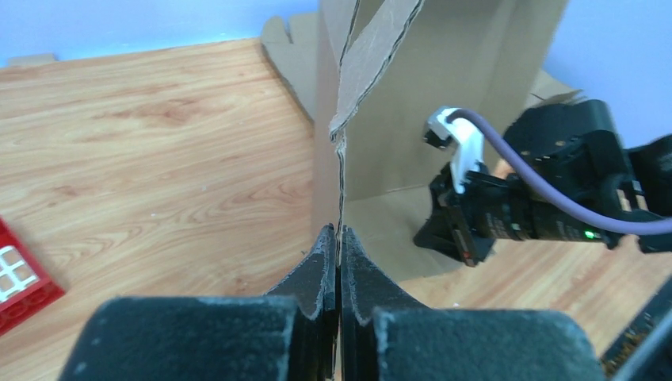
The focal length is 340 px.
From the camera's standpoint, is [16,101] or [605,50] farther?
[605,50]

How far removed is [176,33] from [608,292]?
0.77 meters

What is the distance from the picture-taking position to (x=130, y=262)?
352 millimetres

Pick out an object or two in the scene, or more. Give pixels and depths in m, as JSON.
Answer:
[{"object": "paper box", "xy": [460, 87], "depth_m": 0.386}]

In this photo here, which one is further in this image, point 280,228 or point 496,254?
point 496,254

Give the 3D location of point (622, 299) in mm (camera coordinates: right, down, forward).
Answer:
(382, 144, 462)

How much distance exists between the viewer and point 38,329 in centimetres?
30.1

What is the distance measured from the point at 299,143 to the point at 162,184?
0.618ft

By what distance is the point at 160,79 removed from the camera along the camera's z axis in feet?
1.69

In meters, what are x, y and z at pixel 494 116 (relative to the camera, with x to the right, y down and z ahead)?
(0.190, -0.097, 0.426)

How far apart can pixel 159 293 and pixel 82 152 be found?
0.707 ft

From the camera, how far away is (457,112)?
0.27 m

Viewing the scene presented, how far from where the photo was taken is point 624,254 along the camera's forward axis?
0.51 metres

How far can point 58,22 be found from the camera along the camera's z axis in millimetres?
477

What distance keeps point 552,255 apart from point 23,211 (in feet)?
2.13

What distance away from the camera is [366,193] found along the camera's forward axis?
46.1 centimetres

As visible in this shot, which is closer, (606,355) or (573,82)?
(606,355)

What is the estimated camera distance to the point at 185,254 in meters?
0.37
